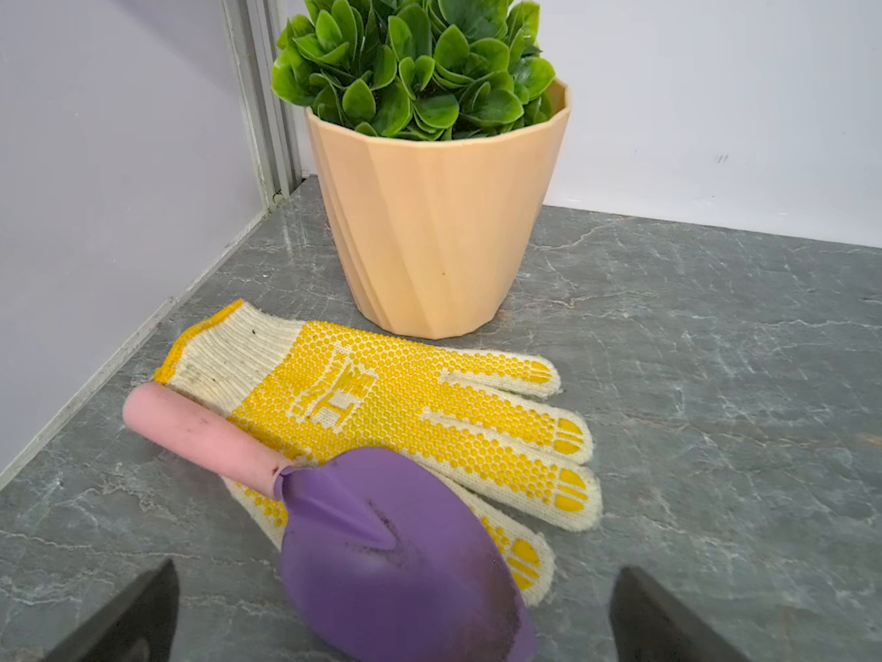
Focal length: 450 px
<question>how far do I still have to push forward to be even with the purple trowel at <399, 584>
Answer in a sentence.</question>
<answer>Counting only the direction the gripper points, the purple trowel at <399, 584> is ahead of the jaw tips by 48 mm.</answer>
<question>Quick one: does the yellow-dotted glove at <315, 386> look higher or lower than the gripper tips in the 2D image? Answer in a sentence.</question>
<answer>The yellow-dotted glove at <315, 386> is higher in the 2D image.</answer>
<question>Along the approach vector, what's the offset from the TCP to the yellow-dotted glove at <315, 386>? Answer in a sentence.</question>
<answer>The gripper's remaining advance to be level with the yellow-dotted glove at <315, 386> is 154 mm.</answer>
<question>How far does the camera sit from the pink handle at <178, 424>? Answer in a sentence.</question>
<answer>In this image, the depth of the pink handle at <178, 424> is roughly 215 mm.</answer>
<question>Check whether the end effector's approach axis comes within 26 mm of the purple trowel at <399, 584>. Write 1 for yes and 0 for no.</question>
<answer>0</answer>
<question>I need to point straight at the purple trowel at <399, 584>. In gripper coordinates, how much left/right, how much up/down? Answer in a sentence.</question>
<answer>The alignment correction needed for the purple trowel at <399, 584> in gripper coordinates is 7 mm right and 60 mm down.</answer>
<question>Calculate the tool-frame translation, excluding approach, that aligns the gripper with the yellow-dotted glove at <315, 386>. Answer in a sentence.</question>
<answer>The in-plane displacement from the gripper axis to the yellow-dotted glove at <315, 386> amounts to 35 mm left and 46 mm down.</answer>
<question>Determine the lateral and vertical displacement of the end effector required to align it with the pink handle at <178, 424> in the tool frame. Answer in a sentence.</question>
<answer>To center the pink handle at <178, 424> on the tool axis, the gripper moves 96 mm left and 42 mm down.</answer>
